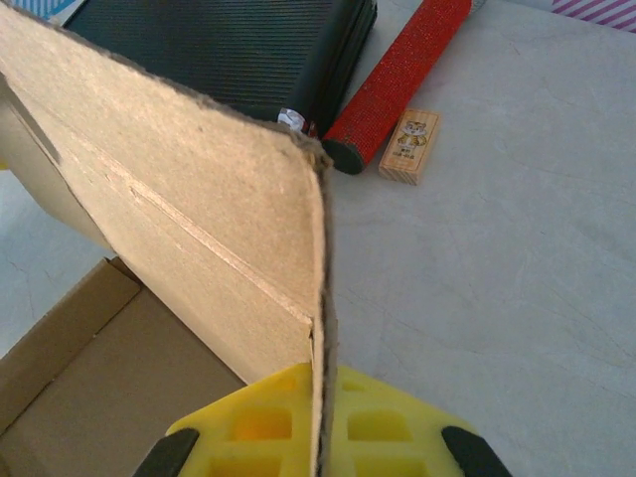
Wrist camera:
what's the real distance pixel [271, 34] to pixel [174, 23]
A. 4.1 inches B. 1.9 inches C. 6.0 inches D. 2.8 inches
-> A
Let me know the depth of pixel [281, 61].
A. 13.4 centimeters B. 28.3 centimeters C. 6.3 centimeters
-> B
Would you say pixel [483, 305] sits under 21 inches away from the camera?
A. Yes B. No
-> A
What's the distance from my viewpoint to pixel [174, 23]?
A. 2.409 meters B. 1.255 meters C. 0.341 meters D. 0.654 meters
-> C
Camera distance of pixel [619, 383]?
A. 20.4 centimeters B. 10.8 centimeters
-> A
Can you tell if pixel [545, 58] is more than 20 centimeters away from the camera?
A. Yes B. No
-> A
